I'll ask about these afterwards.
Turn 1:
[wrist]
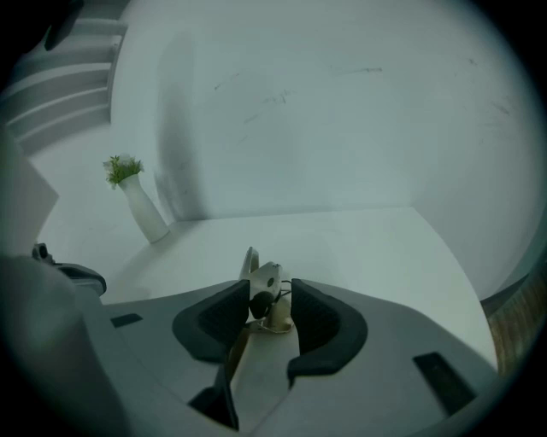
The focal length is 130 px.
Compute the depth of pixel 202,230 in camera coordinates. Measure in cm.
34.7 cm.

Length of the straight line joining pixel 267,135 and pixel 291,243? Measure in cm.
20.4 cm.

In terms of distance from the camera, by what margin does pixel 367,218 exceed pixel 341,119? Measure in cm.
3.0 cm.

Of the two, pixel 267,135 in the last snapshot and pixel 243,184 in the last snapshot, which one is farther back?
Pixel 243,184 in the last snapshot.

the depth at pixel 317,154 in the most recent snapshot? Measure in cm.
21.1 cm.

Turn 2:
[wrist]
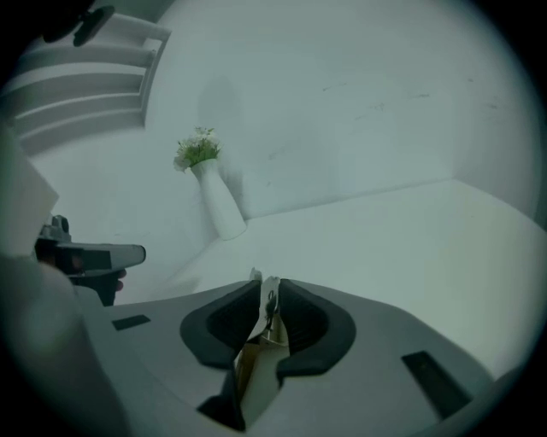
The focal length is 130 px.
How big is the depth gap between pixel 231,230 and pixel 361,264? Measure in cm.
21.6 cm.

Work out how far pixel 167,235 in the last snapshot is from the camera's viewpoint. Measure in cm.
67.6 cm.

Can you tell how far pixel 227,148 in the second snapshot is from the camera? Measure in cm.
43.2 cm.

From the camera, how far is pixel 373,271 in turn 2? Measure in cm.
13.2 cm.

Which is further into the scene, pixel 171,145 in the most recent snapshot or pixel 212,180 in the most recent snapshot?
Pixel 171,145 in the most recent snapshot.

